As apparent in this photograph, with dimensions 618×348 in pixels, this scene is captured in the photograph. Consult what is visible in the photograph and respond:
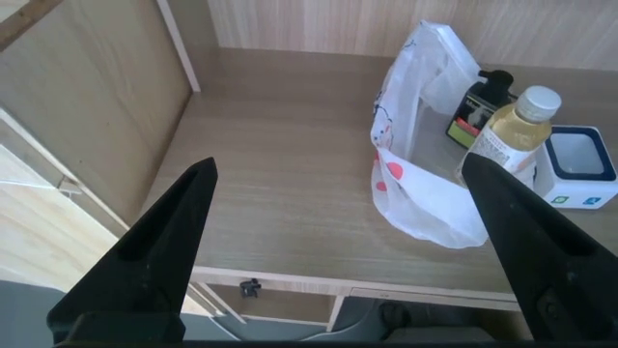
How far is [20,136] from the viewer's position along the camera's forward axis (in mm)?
305

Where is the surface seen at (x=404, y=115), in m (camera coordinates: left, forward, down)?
(-0.143, 0.473, -0.094)

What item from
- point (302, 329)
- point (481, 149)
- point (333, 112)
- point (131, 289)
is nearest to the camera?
point (131, 289)

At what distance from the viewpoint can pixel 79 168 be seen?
0.371 metres

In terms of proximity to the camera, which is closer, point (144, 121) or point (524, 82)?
point (144, 121)

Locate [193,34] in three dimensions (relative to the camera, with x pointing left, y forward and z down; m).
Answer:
(0.191, 0.546, -0.247)

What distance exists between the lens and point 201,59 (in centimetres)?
58.1

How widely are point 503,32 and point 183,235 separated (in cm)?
69.2

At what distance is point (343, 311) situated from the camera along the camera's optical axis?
1.044m

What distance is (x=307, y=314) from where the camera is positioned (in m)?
0.936

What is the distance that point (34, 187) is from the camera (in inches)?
14.12

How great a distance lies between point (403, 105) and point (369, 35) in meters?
0.223

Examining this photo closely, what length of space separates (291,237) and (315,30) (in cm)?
40.9

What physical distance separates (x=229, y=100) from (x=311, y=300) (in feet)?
2.104

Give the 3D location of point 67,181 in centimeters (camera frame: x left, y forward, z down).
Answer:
(27.0, 36.3, 0.1)

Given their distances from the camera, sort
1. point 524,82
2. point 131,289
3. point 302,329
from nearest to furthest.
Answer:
1. point 131,289
2. point 524,82
3. point 302,329

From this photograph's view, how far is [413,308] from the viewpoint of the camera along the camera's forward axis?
3.436ft

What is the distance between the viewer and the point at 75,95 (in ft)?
1.150

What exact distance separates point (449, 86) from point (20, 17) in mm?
550

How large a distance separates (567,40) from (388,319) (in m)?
0.856

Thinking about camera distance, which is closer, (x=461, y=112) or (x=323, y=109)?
(x=461, y=112)

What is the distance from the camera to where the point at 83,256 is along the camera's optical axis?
58.0 centimetres

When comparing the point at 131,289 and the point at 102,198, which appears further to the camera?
the point at 102,198
